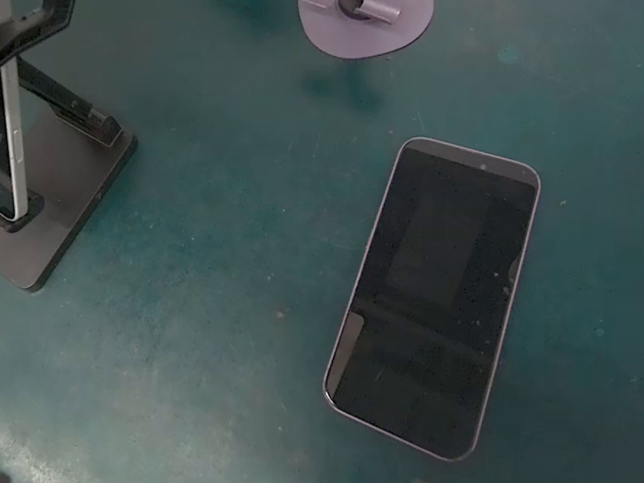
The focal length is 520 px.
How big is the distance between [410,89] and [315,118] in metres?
0.058

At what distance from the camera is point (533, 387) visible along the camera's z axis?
0.274 meters

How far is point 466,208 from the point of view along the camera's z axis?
29.4 cm

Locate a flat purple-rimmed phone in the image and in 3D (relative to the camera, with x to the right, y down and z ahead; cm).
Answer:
(436, 301), at (5.3, 2.7, 28.0)

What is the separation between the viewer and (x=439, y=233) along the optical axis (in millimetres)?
290

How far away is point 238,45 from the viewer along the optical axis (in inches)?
13.25

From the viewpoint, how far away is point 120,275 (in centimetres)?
28.5

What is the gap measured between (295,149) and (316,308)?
0.298ft

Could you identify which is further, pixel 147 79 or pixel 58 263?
pixel 147 79

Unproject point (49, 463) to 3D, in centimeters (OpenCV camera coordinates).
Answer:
(-14.3, 11.1, 25.2)

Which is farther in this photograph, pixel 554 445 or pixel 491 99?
pixel 491 99

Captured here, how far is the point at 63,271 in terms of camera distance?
0.285 m

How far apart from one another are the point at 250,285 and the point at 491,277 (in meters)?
0.121

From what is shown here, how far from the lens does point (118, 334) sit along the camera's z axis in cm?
27.4

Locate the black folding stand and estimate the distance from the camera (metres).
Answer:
(55,230), 0.286 metres

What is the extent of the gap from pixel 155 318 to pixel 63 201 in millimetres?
92

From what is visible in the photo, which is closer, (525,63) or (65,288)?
(65,288)

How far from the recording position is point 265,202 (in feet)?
0.990

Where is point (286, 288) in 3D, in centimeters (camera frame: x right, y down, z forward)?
(-2.1, 2.4, 28.6)
